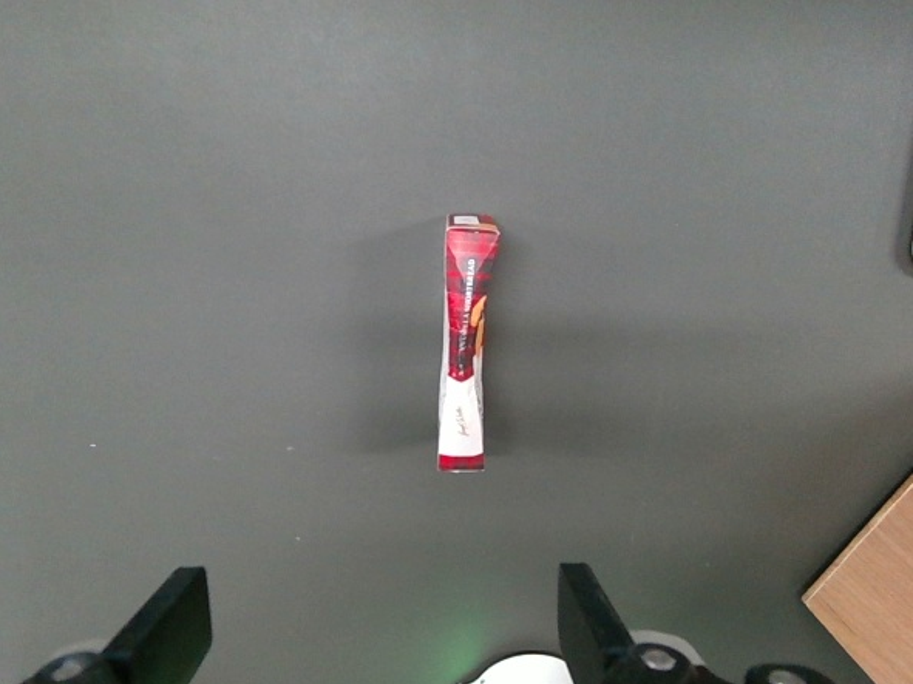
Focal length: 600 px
How far left or right should I steer the arm to line up with the box @ <465, 345>? Roughly is fine. Use a full sentence.
Answer:
For the fingers to line up with the box @ <465, 345>, the hand should shift 0.05 m to the right.
Depth of the box @ <465, 345> from the viewer? Roughly is fine. Use a full sentence.
Answer:
The box @ <465, 345> lies at roughly 0.48 m from the camera.
